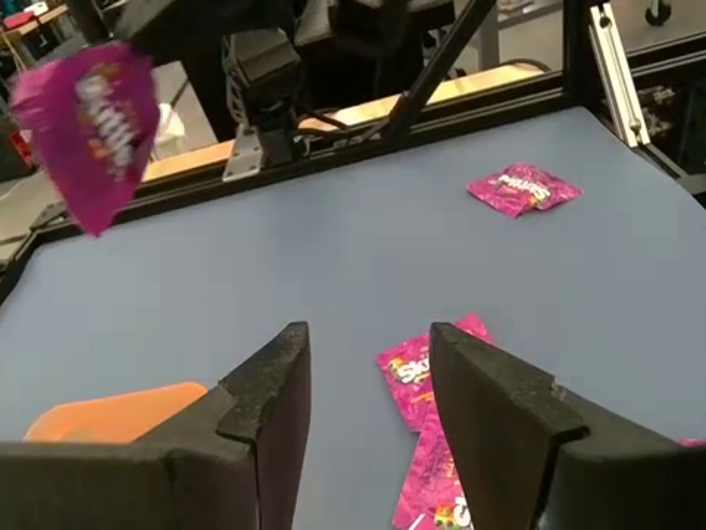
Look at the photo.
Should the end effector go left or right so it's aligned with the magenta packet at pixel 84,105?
Left

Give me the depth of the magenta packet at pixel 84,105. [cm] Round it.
About 20 centimeters

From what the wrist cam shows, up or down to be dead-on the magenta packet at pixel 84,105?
Up

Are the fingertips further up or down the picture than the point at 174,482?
Up

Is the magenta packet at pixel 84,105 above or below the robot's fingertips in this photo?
Above

